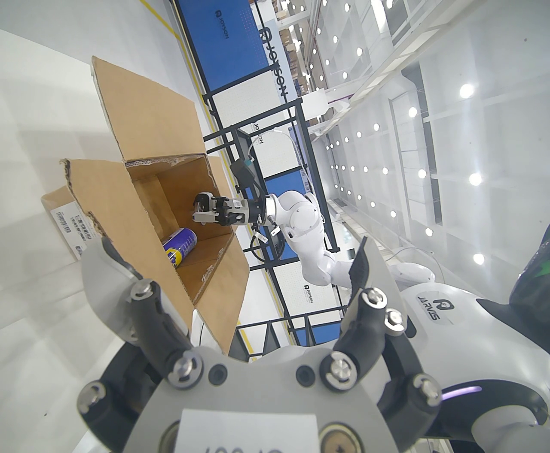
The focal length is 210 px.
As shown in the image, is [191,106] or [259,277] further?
[259,277]

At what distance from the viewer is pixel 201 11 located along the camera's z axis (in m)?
2.562

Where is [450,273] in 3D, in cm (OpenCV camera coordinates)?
(408.2, 94.1, 426.0)

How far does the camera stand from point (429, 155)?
13.841 feet

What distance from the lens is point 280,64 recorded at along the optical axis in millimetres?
2902

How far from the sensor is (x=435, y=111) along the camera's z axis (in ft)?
12.377

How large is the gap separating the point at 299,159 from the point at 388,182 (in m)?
3.384

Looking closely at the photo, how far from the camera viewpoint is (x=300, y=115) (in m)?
0.962

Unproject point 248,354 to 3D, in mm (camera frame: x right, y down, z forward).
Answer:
(-150, 1278, 2075)

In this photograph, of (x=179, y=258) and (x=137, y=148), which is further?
(x=179, y=258)

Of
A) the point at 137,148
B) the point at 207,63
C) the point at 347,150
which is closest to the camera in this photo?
the point at 137,148

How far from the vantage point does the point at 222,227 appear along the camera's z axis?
590 millimetres

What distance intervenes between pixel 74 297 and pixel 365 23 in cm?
585.6

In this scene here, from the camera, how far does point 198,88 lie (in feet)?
9.271

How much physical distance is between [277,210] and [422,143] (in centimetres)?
526.3

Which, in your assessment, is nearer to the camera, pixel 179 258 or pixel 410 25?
pixel 179 258

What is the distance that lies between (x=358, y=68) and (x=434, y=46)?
1450 mm

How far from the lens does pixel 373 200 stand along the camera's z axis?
5.776 m

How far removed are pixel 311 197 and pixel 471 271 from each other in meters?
5.489

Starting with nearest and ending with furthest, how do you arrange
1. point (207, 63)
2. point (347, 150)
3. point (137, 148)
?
point (137, 148) < point (207, 63) < point (347, 150)

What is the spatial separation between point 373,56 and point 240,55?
301.6cm

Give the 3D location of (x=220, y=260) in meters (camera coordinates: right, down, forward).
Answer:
(-0.094, 0.068, 0.461)

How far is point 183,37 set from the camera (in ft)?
8.848
